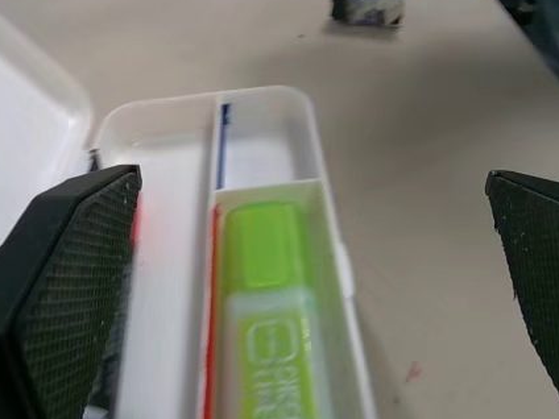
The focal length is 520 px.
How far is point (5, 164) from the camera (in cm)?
17.3
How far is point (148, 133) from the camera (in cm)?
22.0
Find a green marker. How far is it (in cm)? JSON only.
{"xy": [274, 410], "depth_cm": 12.0}
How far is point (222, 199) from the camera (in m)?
0.173
